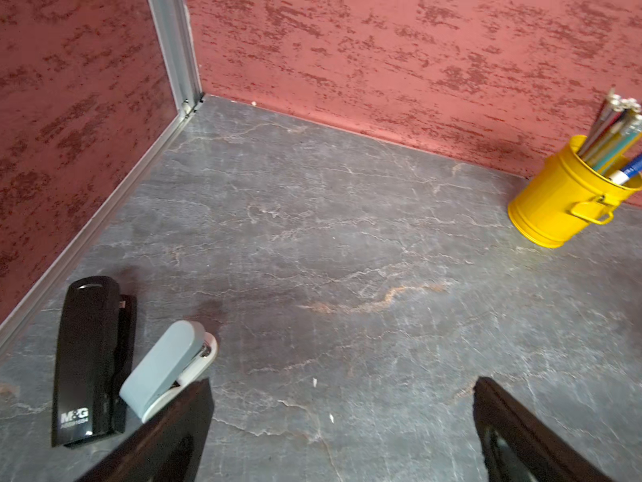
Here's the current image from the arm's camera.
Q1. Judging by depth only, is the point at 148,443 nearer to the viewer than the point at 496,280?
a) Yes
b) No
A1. a

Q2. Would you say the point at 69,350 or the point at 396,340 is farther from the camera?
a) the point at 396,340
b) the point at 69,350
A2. a

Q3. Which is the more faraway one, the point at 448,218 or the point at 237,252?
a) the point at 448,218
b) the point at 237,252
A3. a

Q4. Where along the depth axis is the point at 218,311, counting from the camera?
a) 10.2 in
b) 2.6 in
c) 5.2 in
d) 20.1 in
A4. a

